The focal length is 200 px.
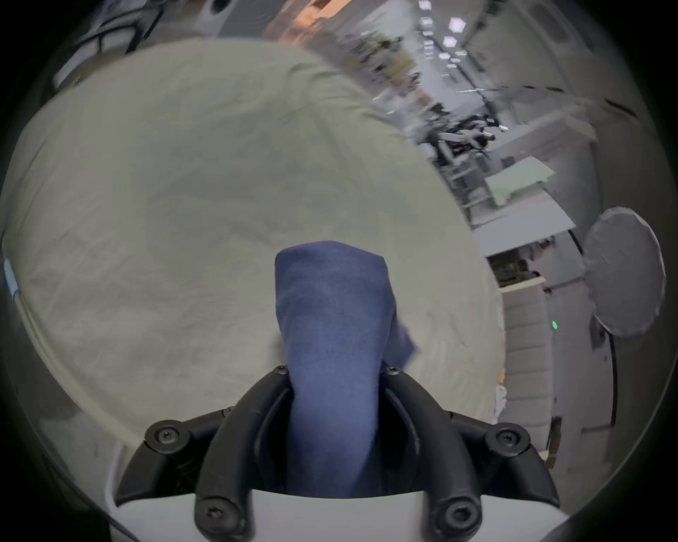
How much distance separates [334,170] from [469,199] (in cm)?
488.5

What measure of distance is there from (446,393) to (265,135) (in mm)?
593

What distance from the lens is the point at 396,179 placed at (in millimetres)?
452

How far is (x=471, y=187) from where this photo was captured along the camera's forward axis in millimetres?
4154

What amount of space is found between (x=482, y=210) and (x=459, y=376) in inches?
164.14

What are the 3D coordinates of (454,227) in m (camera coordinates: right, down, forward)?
(0.451, -0.174, 0.693)

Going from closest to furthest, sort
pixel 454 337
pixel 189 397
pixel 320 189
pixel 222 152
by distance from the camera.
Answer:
pixel 189 397 → pixel 222 152 → pixel 320 189 → pixel 454 337

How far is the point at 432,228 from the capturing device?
508mm

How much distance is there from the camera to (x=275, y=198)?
0.22 metres

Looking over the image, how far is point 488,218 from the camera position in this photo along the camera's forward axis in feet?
9.86

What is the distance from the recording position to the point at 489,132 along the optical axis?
7.705 ft

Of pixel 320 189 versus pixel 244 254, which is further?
pixel 320 189

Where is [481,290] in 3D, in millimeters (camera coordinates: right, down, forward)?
(621, 81, 738)

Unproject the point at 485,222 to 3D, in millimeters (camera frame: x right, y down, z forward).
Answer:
(2703, -917, 3028)

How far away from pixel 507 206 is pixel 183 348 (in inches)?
172.26

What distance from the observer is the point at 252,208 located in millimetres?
196

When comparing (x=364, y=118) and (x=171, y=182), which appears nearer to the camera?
(x=171, y=182)

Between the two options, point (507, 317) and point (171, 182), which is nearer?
point (171, 182)

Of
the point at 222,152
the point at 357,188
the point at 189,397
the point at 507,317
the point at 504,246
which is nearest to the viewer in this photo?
the point at 189,397

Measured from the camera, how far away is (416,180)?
1.846 ft

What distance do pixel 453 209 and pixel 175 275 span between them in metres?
0.97

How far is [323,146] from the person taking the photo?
1.007 feet

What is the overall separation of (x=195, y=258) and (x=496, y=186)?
463.0cm
